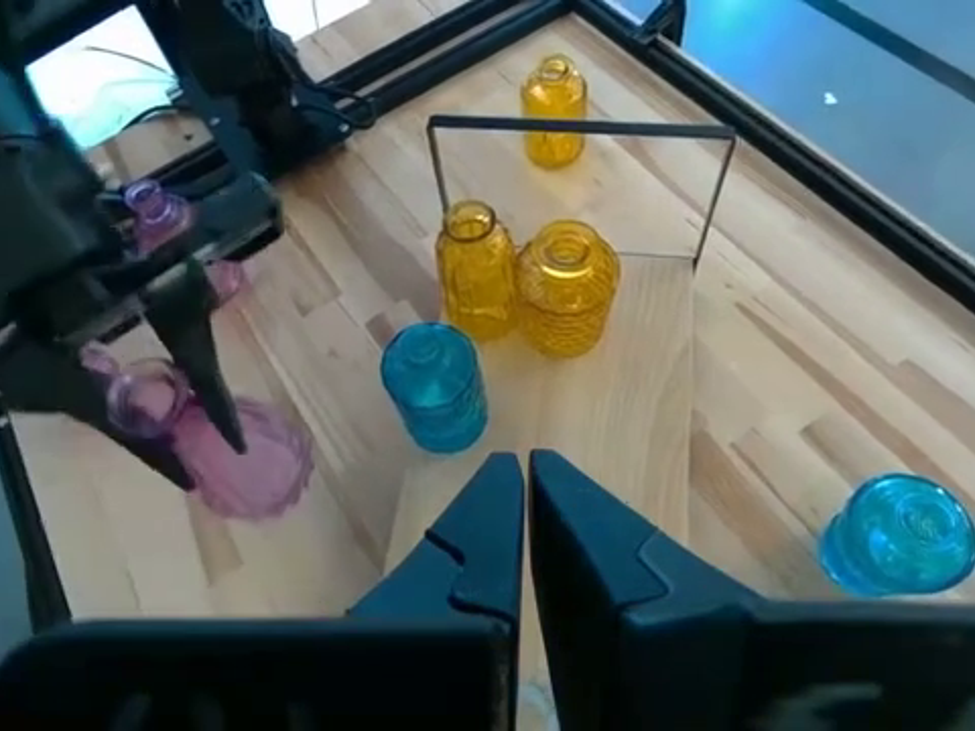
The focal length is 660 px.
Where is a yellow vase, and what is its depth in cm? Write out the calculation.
Pixel: (565, 271)
Edge pixels: (518, 289), (616, 289)
Apparent span = 616 − 518 = 98 px
True span ≈ 6.6 cm
Depth = focal length × true span ÷ apparent span = 660 × 6.6 ÷ 98 = 44.4 cm
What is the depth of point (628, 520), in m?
0.077
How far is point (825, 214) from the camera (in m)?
0.589
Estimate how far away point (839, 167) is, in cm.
59.6
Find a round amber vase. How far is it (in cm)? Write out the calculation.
Pixel: (476, 246)
Edge pixels: (439, 271), (512, 271)
Apparent span = 512 − 439 = 73 px
True span ≈ 5.1 cm
Depth = focal length × true span ÷ apparent span = 660 × 5.1 ÷ 73 = 46.1 cm
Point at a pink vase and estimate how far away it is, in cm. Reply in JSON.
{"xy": [250, 484], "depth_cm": 31.6}
